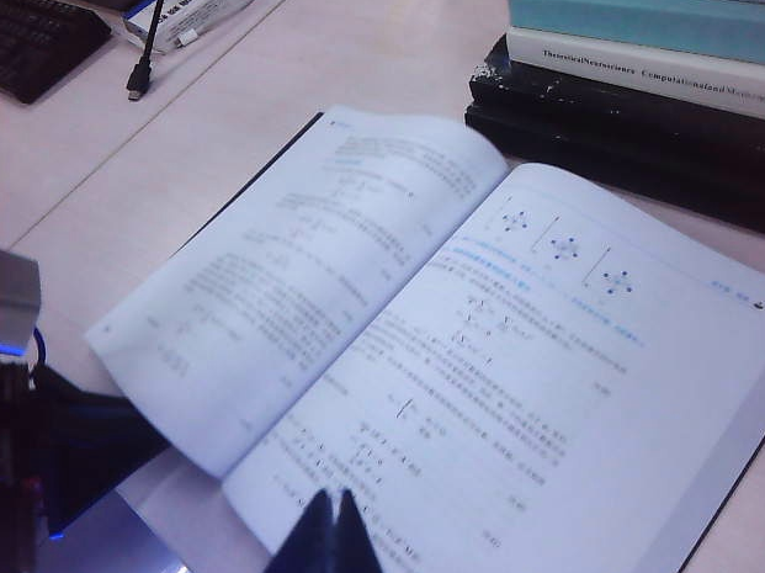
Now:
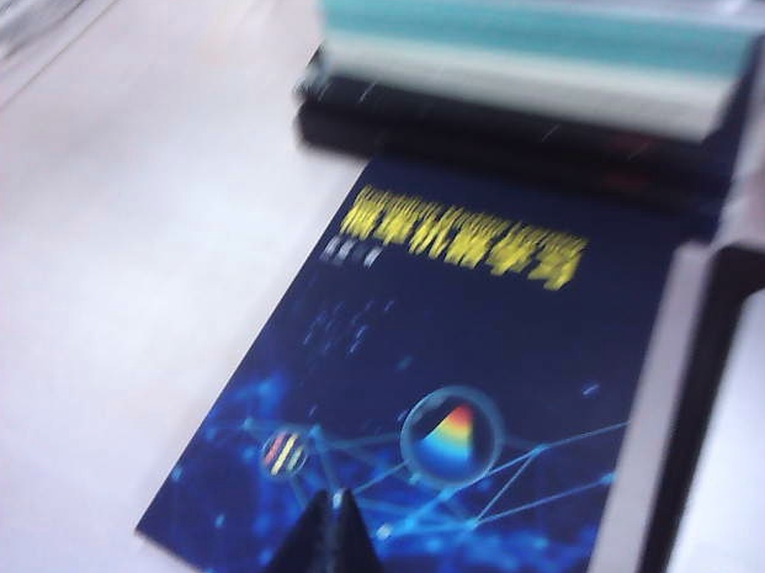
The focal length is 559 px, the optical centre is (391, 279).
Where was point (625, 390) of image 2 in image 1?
out of view
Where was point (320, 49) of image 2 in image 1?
[504, 39]
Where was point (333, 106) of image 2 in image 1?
[511, 99]
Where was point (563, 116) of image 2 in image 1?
out of view
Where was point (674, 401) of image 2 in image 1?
out of view
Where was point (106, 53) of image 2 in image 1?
[287, 38]
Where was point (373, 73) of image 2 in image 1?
[562, 66]
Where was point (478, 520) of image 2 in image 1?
out of view
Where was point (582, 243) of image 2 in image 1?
out of view
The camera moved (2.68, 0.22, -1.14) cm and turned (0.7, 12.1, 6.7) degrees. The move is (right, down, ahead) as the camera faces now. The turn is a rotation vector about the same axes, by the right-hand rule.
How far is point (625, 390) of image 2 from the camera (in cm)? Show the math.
Same point in image 1: out of view, so can't triangulate
Estimated depth ≈ 26.6 cm
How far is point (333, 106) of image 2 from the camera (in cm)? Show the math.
Same point in image 1: (511, 99)
Lens distortion: small
With the camera's turn undone = (511, 99) rotated by (-0.7, -12.1, -6.7) degrees = (370, 104)
Disparity in x = 370 − 333 = 37 px
Pixels from centre = 370 − 391 = -21 px
Depth = (focal length × move right − pixels from centre × move ahead) ÷ disparity = (559 × 2.68 − (-21) × (-1.14)) ÷ 37 = (1498.12 − 23.94) ÷ 37 = 1474.18 ÷ 37 = 39.8 cm
